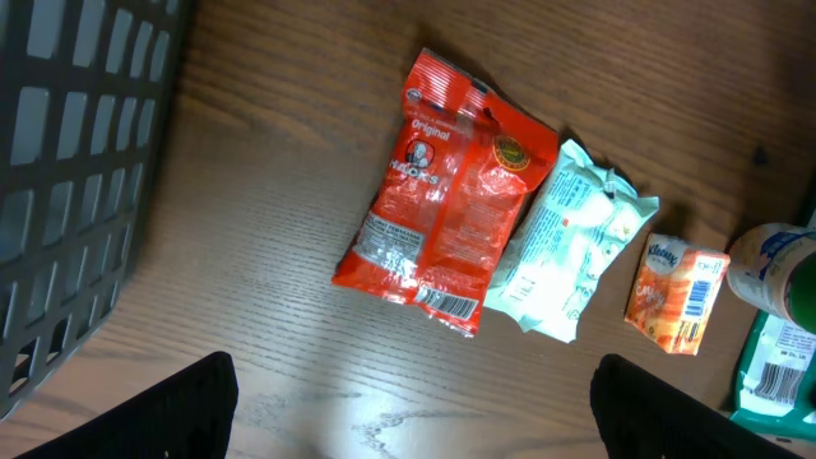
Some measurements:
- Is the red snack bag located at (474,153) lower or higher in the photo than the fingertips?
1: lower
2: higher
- 2: higher
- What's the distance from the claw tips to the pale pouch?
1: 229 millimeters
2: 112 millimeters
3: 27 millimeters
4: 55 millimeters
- 1: 229 millimeters
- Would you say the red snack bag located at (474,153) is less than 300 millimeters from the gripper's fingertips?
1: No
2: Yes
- 2: Yes
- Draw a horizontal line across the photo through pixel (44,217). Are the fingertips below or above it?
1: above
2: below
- 2: below
